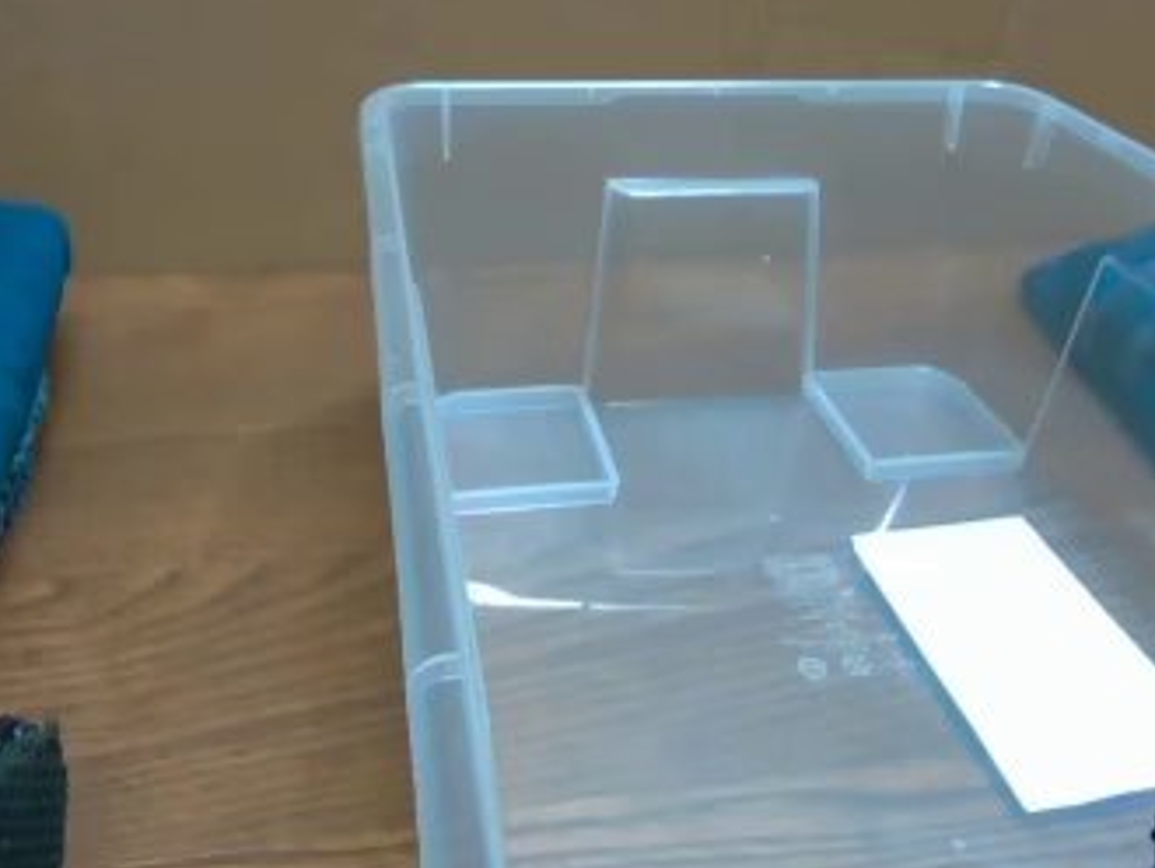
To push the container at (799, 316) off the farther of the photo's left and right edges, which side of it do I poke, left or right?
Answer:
right
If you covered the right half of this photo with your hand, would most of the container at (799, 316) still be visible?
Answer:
no
